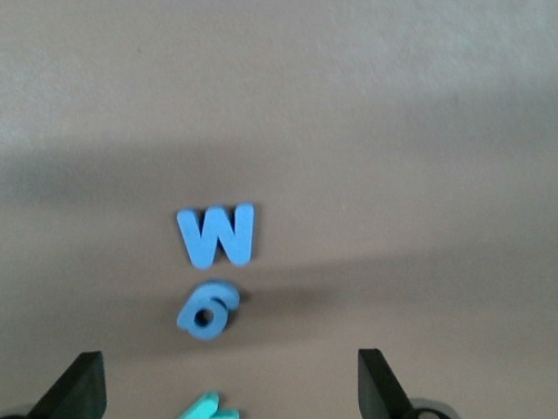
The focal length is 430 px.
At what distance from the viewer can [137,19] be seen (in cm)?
20.1

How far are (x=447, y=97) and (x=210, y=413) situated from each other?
0.212 meters

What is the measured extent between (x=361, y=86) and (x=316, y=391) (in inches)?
6.71

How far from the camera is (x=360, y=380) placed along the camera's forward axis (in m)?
0.146

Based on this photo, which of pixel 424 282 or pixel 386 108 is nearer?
pixel 386 108

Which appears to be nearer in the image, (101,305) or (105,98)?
(105,98)

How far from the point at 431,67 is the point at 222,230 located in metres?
0.131

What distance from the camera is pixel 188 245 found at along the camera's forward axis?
22.1cm

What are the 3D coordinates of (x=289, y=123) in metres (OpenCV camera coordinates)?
(0.005, -0.043, 0.215)

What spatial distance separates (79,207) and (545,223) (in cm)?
24.4

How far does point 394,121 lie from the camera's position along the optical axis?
21.6 centimetres

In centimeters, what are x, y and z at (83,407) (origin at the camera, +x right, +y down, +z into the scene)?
(-6.0, 6.1, 13.0)

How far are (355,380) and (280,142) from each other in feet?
0.463

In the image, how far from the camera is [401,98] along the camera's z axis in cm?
21.3

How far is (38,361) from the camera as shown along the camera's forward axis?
240mm

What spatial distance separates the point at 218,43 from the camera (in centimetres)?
20.5

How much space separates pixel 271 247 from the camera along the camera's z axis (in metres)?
0.229

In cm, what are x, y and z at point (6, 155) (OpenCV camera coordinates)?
(-14.0, -2.8, 21.3)

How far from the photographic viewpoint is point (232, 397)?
0.815 feet

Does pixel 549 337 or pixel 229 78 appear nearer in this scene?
pixel 229 78

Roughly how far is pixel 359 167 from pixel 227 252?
8.1cm
